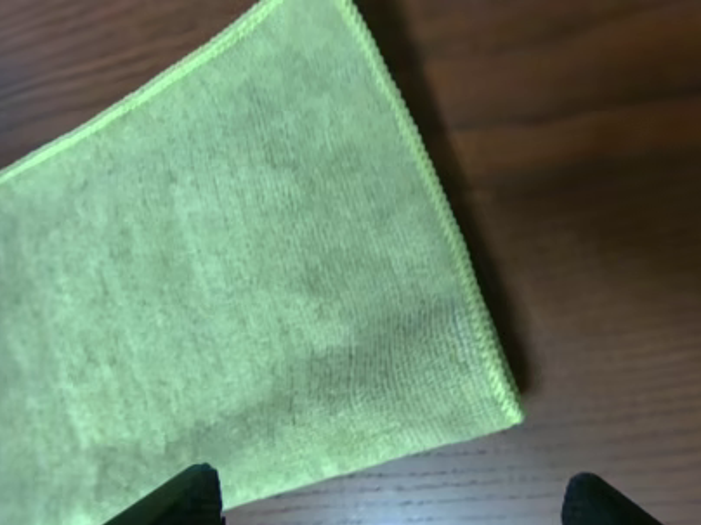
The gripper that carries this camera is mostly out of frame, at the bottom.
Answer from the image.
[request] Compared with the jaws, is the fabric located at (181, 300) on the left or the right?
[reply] left
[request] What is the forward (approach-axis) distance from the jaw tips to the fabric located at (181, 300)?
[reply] 12.0 cm
